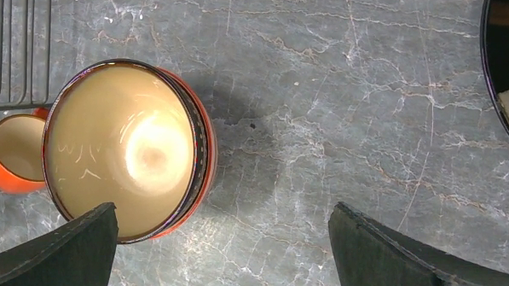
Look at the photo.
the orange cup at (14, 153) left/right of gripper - left
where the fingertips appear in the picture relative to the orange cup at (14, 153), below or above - below
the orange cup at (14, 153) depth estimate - 299 millimetres
